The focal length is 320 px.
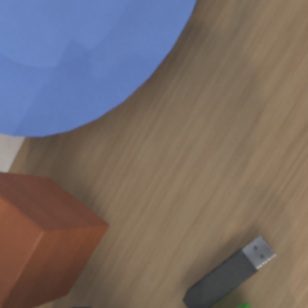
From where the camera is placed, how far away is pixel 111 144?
0.641ft

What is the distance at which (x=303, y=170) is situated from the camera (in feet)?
0.48

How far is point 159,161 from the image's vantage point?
0.18m

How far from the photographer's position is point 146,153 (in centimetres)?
18.5

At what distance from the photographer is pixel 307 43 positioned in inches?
6.19

